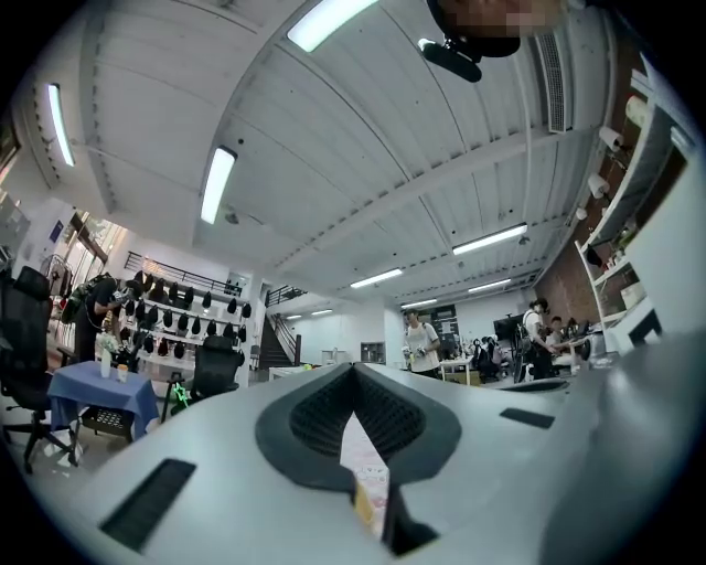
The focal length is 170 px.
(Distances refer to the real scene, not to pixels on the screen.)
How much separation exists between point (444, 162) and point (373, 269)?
2.805 m

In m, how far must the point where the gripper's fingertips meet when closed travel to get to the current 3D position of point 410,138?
2.005

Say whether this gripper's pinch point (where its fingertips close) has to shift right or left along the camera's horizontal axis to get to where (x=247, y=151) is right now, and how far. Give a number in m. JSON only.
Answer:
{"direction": "left", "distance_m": 1.122}

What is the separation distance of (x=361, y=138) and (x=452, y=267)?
3701 millimetres

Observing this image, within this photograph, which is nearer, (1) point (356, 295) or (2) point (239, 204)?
(2) point (239, 204)

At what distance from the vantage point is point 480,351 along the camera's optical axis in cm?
311.4

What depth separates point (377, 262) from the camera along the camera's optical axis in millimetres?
3700

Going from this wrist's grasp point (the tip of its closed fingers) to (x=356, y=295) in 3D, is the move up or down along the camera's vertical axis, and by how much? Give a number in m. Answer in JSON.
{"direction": "down", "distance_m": 0.356}

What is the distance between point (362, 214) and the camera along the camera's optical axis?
2.204 meters

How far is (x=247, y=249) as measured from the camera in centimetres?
313.3

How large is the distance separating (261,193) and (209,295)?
1841 millimetres

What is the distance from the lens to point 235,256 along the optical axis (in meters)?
3.317

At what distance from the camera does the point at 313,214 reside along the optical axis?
234.1 centimetres

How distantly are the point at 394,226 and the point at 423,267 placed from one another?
1560 millimetres

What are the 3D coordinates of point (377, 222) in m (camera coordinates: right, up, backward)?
(0.414, 0.959, -2.514)

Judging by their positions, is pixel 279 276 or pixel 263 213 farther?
pixel 279 276

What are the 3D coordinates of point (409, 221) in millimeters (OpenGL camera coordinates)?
(918, 979, -2458)

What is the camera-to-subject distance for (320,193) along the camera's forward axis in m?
1.989

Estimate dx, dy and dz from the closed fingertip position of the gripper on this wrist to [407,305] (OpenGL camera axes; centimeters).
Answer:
(199.5, -72.9, -564.3)

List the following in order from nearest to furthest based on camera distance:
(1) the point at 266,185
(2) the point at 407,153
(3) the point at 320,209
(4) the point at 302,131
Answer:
(4) the point at 302,131
(2) the point at 407,153
(1) the point at 266,185
(3) the point at 320,209

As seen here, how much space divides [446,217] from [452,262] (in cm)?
134.7

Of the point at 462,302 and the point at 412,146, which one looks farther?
the point at 462,302

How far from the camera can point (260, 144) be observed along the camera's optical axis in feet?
4.242

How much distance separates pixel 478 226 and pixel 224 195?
4.051 metres

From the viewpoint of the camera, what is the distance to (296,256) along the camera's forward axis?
3.292 metres

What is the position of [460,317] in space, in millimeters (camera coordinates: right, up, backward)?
(4003, -1251, -5431)

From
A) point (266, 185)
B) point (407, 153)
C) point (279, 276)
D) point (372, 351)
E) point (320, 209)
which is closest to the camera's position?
point (407, 153)
